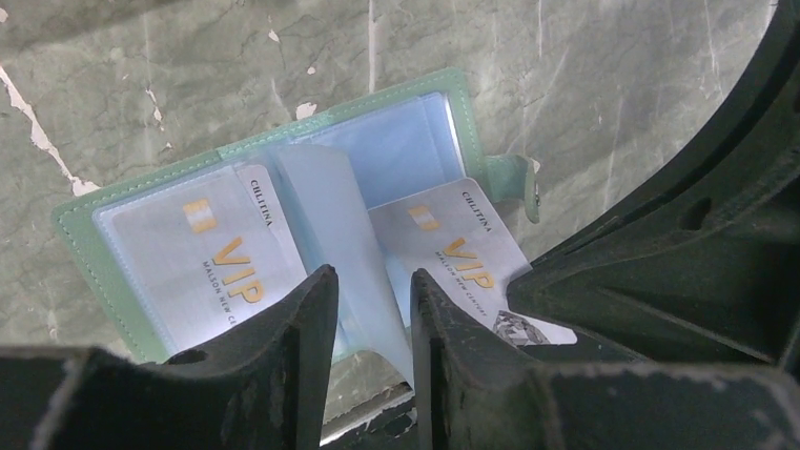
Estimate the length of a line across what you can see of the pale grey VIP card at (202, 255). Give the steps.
Real size: about 5.8 cm
Edges: (130, 284), (286, 223)
Size in the image = sqrt((286 - 130)^2 + (284 - 223)^2) = 168 px
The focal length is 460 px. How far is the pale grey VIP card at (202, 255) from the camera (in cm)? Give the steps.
Depth = focal length * real size / size in the image = 460 * 5.8 / 168 = 15.9 cm
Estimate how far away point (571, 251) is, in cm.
14.9
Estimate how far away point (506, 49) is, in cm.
19.3
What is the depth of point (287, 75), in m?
0.169
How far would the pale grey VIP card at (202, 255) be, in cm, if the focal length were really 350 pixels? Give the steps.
Depth = focal length * real size / size in the image = 350 * 5.8 / 168 = 12.1 cm
